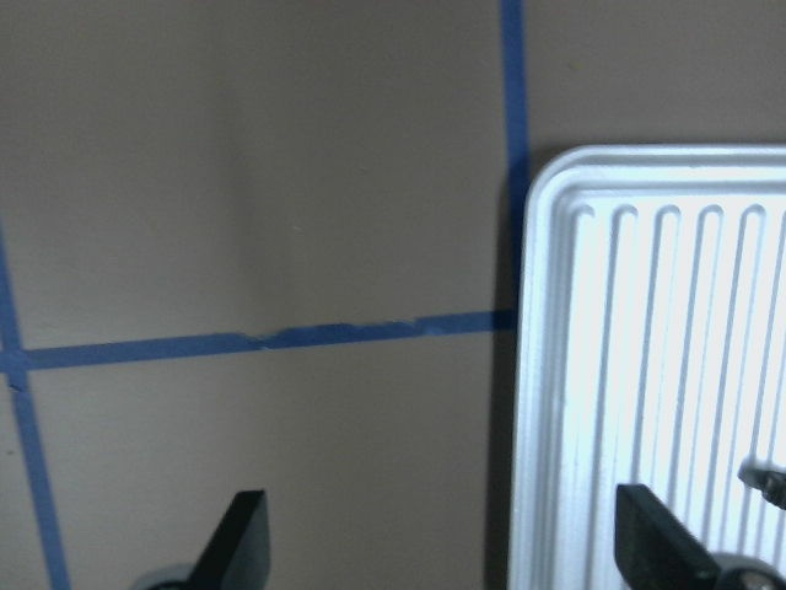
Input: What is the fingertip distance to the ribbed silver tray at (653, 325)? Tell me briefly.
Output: approx 16.1 cm
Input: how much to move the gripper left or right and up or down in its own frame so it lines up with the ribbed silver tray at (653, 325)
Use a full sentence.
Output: It's 11.0 cm right and 3.4 cm up in the gripper's frame.
